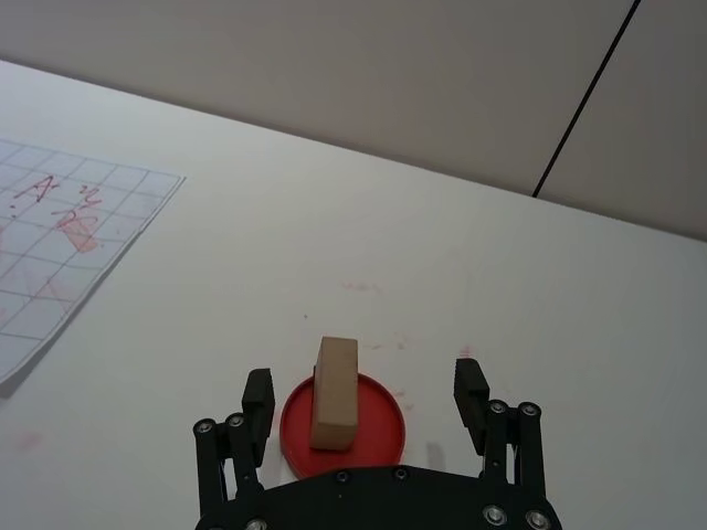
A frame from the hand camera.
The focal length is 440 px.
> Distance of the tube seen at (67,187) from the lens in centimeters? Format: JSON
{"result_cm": null}
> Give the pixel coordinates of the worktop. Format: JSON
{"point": [222, 232]}
